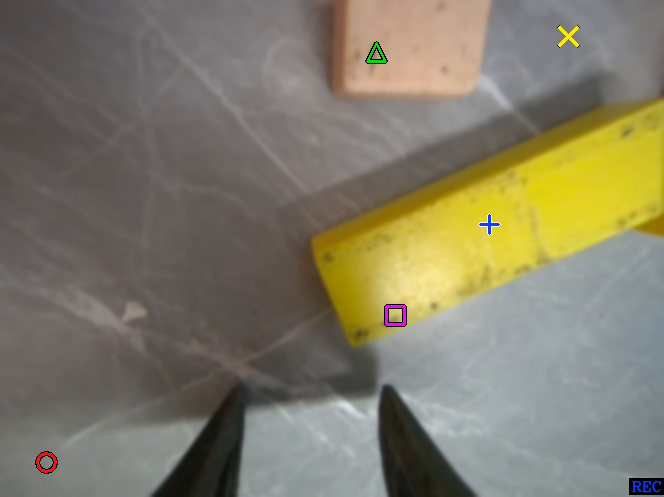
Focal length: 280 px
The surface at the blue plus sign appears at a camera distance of 7.4 cm.
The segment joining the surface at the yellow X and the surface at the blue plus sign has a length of 4.8 cm.
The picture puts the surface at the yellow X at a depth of 7.4 cm.
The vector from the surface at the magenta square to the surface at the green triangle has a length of 5.9 cm.
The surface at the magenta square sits 7.8 cm from the camera.
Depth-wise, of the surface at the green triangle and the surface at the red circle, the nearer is the surface at the green triangle.
